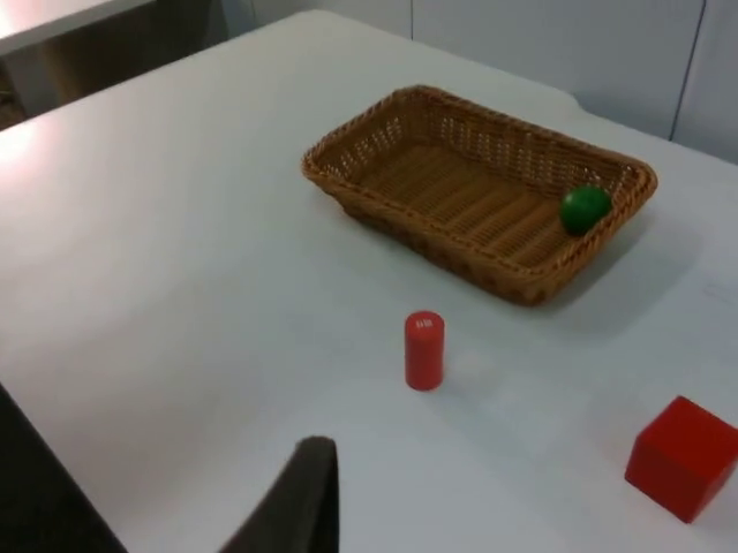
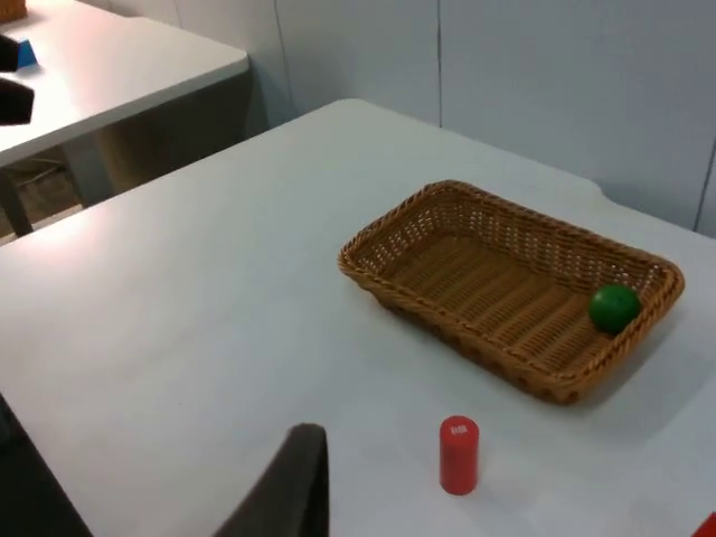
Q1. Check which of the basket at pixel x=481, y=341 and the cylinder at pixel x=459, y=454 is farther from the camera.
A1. basket

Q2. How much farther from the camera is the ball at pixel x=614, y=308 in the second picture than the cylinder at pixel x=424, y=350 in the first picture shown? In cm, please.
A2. 11.0

